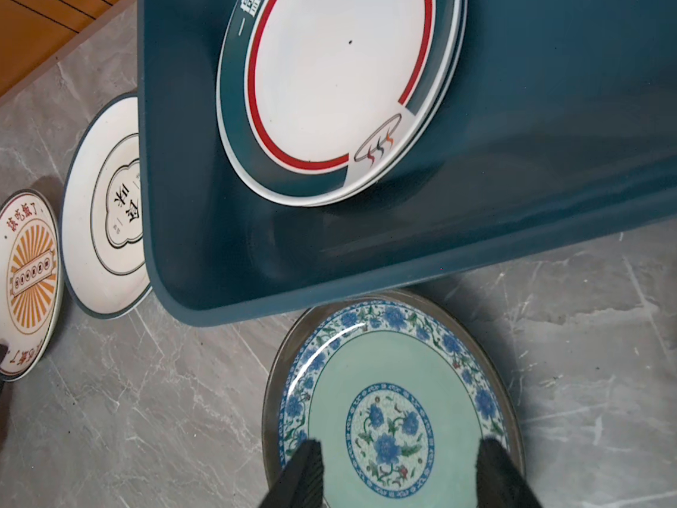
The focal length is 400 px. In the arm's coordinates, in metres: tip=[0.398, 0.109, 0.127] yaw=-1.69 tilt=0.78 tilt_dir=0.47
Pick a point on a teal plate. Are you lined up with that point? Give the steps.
Teal plate: pixel (384, 380)
Where the gripper would land if it went straight down: (498, 384)
Offset right in the image ≈ -0.067 m
Offset up in the image ≈ -0.006 m
Image right, in the arm's axes = (cos(yaw), sin(yaw)) = (cos(-1.69), sin(-1.69)) = (-0.119, -0.993)
Image up, in the arm's axes = (-sin(yaw), cos(yaw)) = (0.993, -0.119)
Move = offset right * image right + offset up * image up = -0.067 * (-0.119, -0.993) + (-0.006) * (0.993, -0.119) = (0.002, 0.067) m
Goal = tip + move = (0.398, 0.109) + (0.002, 0.067) = (0.400, 0.176) m
Distance to move = sqrt(0.002^2 + 0.067^2) = 0.067 m
Lined up (within 0.02 m)? 0.067 >= 0.02, so no
